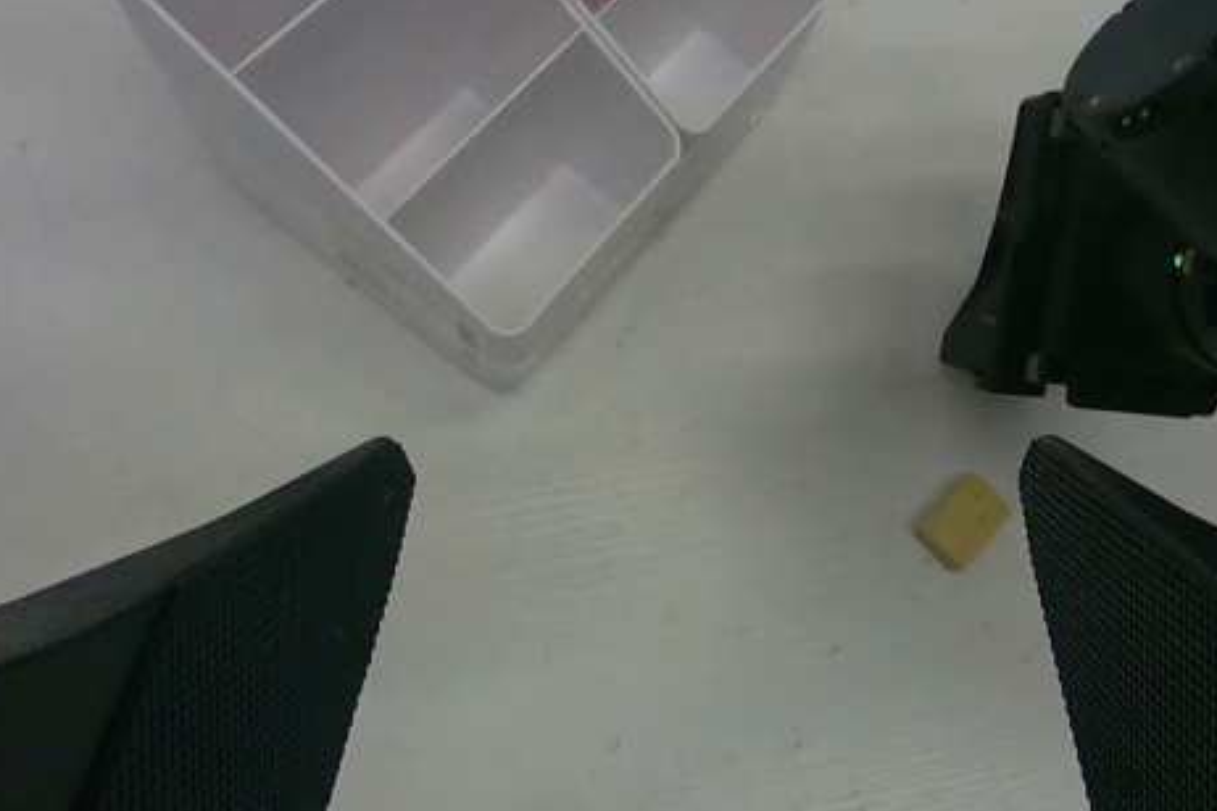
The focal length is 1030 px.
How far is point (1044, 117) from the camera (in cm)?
33.0
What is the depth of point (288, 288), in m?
0.37
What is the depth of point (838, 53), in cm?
46.6
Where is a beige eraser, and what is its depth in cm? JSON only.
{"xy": [962, 525], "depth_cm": 39.2}
